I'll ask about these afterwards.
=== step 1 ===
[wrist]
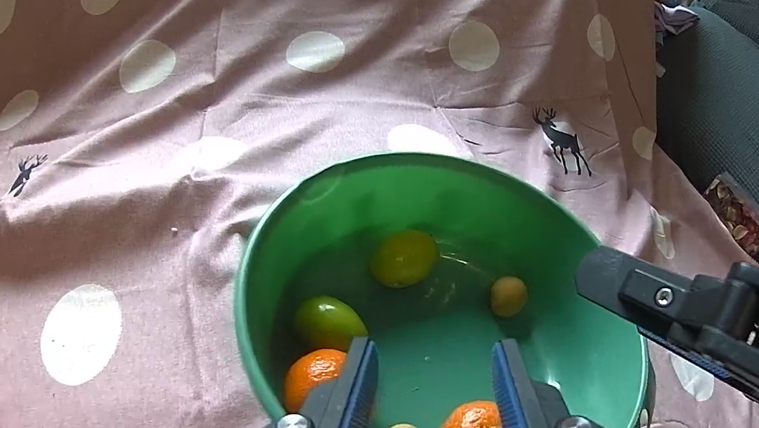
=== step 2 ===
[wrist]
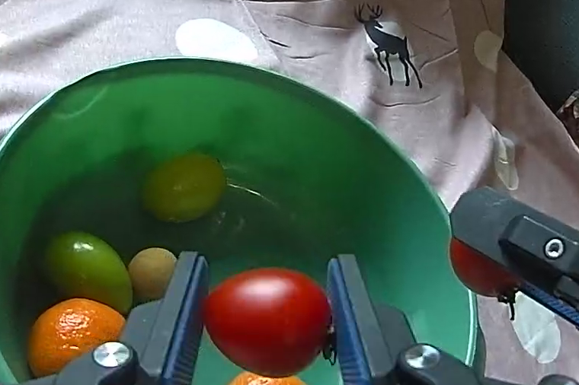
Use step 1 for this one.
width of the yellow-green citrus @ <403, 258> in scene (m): 0.05
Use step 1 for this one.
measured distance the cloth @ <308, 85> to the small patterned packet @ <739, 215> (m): 0.58
